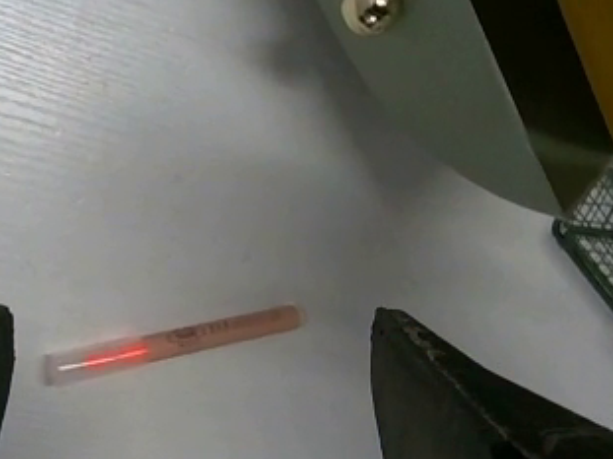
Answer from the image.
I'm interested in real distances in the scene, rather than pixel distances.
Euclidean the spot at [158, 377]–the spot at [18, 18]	15.4 centimetres
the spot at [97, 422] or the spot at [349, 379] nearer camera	the spot at [97, 422]
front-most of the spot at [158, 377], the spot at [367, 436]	the spot at [158, 377]
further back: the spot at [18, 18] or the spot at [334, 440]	the spot at [334, 440]
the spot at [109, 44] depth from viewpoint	29.9 centimetres
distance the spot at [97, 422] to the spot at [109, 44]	15.2 centimetres
